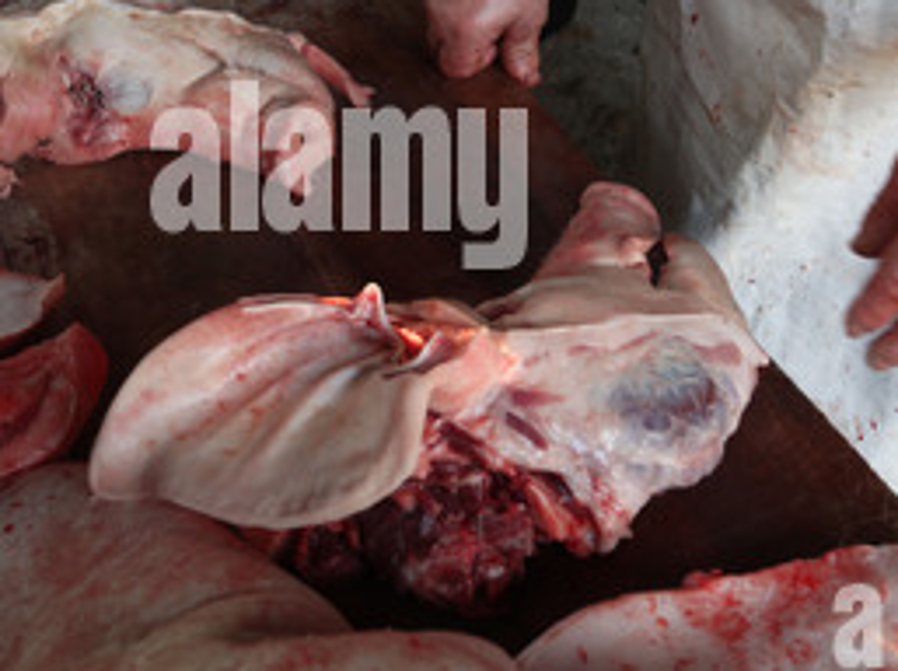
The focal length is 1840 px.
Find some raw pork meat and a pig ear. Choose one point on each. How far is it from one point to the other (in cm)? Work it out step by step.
Raw pork meat: pixel (449, 414), depth ≈ 106.5 cm
Pig ear: pixel (270, 414), depth ≈ 104.4 cm
Offset across the image ≈ 10.2 cm
Depth offset = 106.5 − 104.4 = 2.1 cm
Straight-line distance = √(offset across the image² + depth offset²) = √(10.2² + 2.1²) = 10.4 cm
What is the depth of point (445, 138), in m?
1.345
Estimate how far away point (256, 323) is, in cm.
106.5
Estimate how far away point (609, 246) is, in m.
1.179
